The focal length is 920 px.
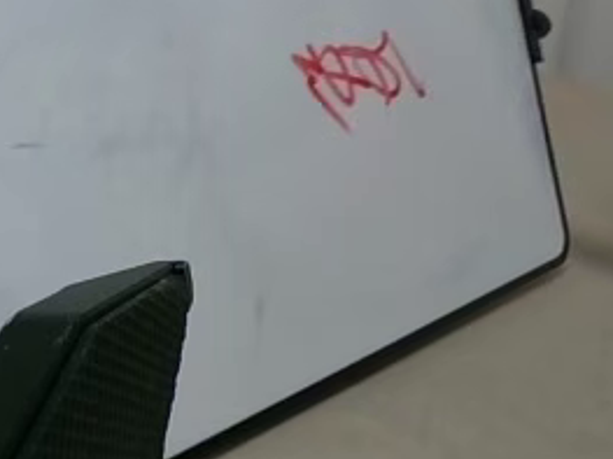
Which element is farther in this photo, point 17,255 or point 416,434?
point 416,434

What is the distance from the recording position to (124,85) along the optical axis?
22.9 cm

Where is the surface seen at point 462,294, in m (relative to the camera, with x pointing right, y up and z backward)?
(0.055, -0.023, -0.319)

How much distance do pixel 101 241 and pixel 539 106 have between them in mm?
222

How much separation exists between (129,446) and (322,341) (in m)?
0.180

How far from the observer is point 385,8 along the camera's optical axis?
31.2cm

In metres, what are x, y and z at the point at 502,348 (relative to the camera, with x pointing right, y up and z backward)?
(0.067, -0.041, -0.311)

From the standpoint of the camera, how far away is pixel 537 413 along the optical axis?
0.274 metres

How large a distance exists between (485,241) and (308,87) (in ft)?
0.320

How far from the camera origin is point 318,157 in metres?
0.276

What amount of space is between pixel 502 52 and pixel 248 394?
7.54 inches

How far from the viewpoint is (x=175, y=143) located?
0.237 m

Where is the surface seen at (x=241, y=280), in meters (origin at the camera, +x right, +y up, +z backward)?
(-0.017, -0.013, -0.245)

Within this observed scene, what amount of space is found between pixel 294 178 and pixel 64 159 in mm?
73

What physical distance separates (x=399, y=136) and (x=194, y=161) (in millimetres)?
90

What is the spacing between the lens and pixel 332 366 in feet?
0.871

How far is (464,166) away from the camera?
0.332m

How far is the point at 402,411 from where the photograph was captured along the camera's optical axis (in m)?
0.268

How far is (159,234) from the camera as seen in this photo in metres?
0.229
